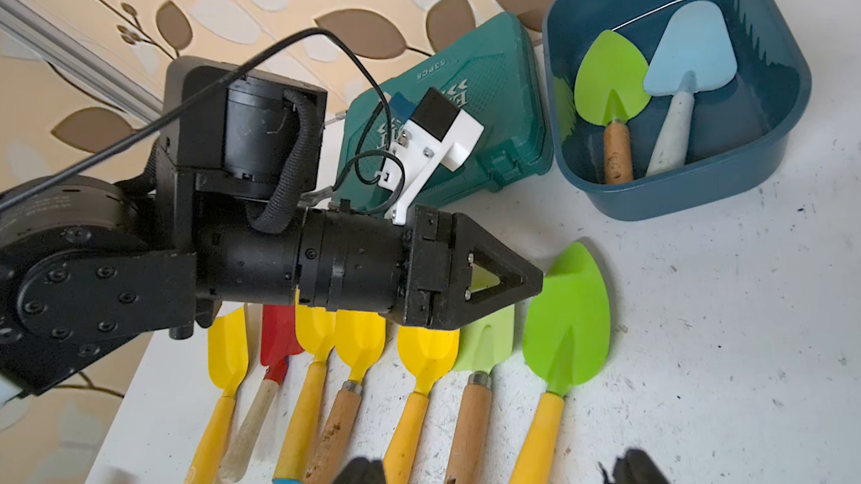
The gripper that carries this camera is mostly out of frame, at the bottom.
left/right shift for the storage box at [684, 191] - Right by 0.133 m.
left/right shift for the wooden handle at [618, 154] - Right by 0.103 m.
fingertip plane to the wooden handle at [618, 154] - 0.272 m.
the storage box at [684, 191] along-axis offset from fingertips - 0.214 m.
